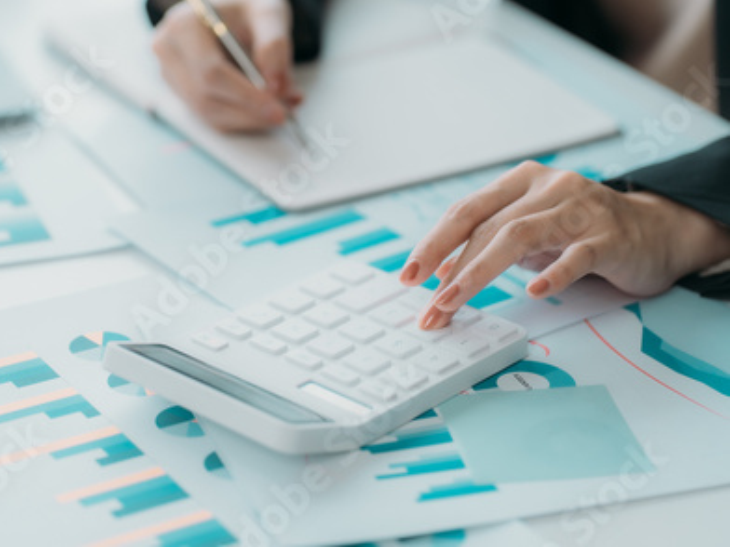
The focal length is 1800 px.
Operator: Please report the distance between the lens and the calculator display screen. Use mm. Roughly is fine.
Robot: roughly 677 millimeters
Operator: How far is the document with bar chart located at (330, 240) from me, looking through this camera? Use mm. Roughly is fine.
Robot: roughly 799 millimeters
